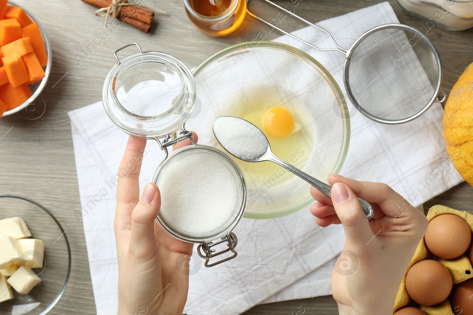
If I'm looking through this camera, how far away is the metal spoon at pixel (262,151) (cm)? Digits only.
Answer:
40.9
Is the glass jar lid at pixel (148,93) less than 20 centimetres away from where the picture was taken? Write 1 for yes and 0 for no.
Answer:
0
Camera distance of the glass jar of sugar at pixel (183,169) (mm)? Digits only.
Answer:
373
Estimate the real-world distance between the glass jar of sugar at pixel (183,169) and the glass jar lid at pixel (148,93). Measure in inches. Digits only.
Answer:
3.1
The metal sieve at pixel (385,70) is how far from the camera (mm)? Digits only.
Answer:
489
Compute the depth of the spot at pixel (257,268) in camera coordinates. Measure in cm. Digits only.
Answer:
47.1
